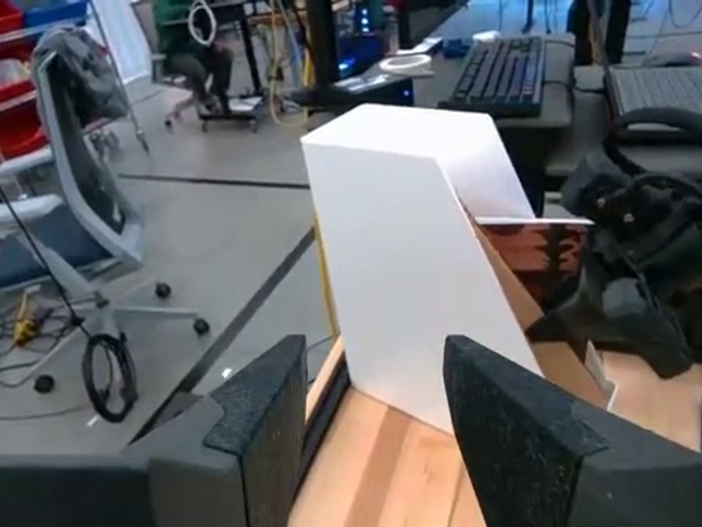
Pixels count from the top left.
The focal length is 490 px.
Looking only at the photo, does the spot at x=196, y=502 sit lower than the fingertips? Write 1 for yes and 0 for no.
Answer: 1
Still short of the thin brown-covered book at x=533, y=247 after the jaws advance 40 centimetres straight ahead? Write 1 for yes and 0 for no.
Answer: 0
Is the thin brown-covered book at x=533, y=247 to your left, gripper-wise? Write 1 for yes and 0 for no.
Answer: 0
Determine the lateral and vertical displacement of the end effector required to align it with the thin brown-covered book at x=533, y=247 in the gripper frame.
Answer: right 13.9 centimetres, down 5.0 centimetres
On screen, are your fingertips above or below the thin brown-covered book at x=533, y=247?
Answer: below
